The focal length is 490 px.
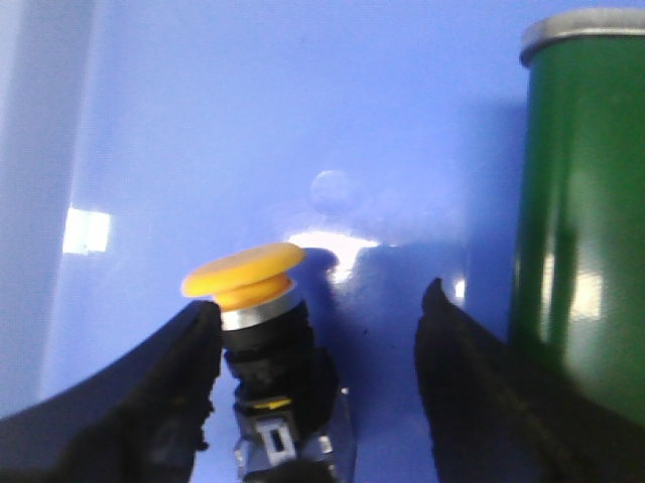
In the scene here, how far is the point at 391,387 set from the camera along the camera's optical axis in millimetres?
172

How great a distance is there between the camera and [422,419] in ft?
0.551

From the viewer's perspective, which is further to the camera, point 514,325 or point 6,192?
point 6,192

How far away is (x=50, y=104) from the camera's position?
19.8 centimetres

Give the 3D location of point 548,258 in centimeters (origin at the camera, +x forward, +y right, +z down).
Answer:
(11.0, 5.0, 0.9)

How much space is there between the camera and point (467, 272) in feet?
0.562

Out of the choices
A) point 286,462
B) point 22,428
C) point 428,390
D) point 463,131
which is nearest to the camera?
point 22,428

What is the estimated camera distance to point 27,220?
0.194 m

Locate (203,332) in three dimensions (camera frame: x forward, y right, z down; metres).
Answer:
(0.104, -0.025, 0.024)

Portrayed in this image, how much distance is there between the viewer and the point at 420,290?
17.2 cm

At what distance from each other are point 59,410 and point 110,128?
0.519 feet

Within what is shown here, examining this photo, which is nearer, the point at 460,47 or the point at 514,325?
the point at 514,325

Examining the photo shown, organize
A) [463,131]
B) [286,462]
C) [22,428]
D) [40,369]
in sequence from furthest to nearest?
[40,369]
[463,131]
[286,462]
[22,428]

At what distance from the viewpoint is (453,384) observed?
0.323ft

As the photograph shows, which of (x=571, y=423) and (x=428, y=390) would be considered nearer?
(x=571, y=423)

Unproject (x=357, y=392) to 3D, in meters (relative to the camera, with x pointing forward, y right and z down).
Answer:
(0.174, 0.012, 0.061)

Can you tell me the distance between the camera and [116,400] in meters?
0.073

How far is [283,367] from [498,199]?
0.095m

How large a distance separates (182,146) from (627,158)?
154 millimetres

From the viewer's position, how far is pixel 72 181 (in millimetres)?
205

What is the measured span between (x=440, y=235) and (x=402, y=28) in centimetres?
7.9

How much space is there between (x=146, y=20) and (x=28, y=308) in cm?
12.6

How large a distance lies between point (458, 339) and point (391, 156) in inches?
3.81
